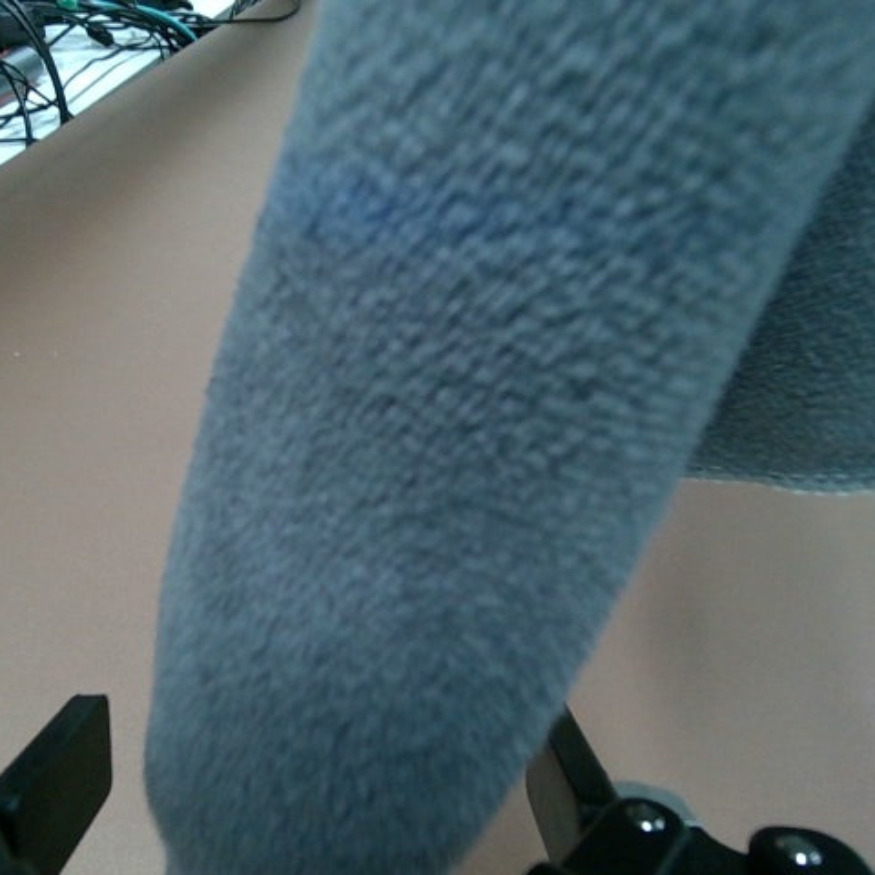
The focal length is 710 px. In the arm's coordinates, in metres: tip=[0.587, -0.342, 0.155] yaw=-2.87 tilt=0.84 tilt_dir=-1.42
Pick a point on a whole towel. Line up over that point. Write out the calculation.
Whole towel: pixel (593, 254)
Going straight down, the gripper lands at: (322, 712)
Offset right in the picture ≈ 0.024 m
Offset up in the picture ≈ 0.011 m
Picture right, in the arm's axes = (cos(yaw), sin(yaw)) = (cos(-2.87), sin(-2.87)) = (-0.963, -0.268)
Picture up, in the arm's axes = (-sin(yaw), cos(yaw)) = (0.268, -0.963)
Move = offset right × picture right + offset up × picture up = 0.024 × (-0.963, -0.268) + 0.011 × (0.268, -0.963) = (-0.020, -0.017) m
New position = tip + move = (0.587, -0.342) + (-0.020, -0.017) = (0.567, -0.359) m
Distance to move = √((-0.020)² + (-0.017)²) = 0.026 m
Lined up to begin with (within 0.02 m)? 0.026 ≥ 0.02, so no
